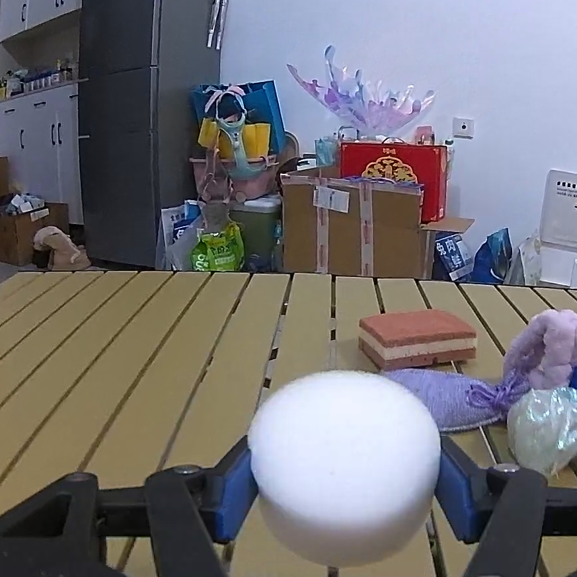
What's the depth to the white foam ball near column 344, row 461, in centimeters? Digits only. 11.5
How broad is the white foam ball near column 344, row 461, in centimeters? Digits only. 4.8
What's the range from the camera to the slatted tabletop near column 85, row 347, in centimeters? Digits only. 47.5
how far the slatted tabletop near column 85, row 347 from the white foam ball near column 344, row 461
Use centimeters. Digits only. 45.7
